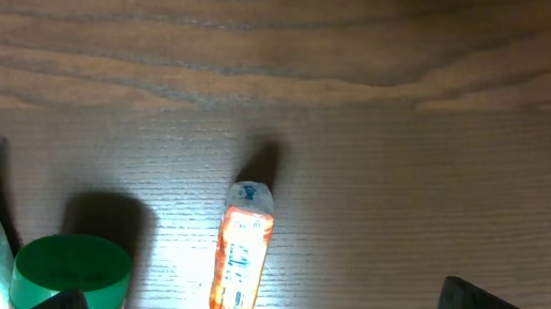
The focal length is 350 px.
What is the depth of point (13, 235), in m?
0.248
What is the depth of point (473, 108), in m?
0.220
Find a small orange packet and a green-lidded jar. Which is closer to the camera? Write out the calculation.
Small orange packet: at (245, 231), depth ≈ 18.6 cm
Green-lidded jar: at (62, 262), depth ≈ 20.8 cm
Depths: 18.6 < 20.8
Answer: small orange packet
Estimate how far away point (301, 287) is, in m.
0.258
